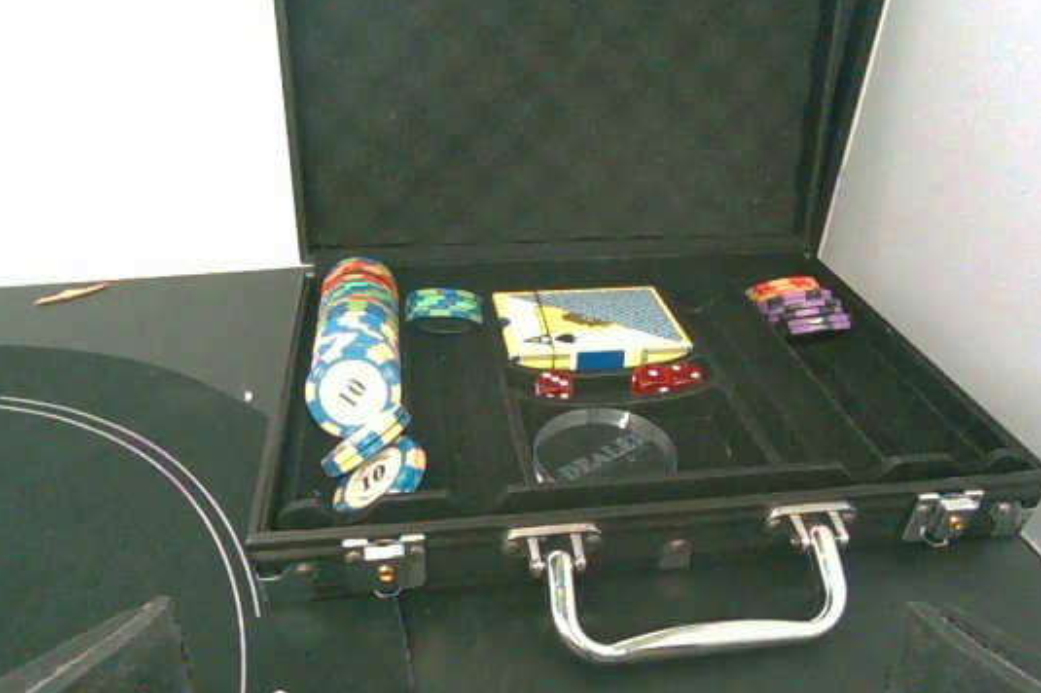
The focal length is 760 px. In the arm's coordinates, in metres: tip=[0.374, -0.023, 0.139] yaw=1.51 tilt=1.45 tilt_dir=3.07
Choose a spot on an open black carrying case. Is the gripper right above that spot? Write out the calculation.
Open black carrying case: at (563, 72)
Where the gripper would land: below the picture
Gap right in the picture ≈ 0.018 m
Gap up in the picture ≈ 0.358 m
Picture right, in the arm's axes = (cos(yaw), sin(yaw)) = (cos(1.51), sin(1.51)) = (0.061, 0.998)
Picture up, in the arm's axes = (-sin(yaw), cos(yaw)) = (-0.998, 0.061)
Move = gap right × picture right + gap up × picture up = 0.018 × (0.061, 0.998) + 0.358 × (-0.998, 0.061) = (-0.356, 0.040) m
New position = tip + move = (0.374, -0.023) + (-0.356, 0.040) = (0.018, 0.017) m
Length of the move = √((-0.356)² + 0.040²) = 0.358 m
Lined up (within 0.02 m)? 0.358 ≥ 0.02, so no
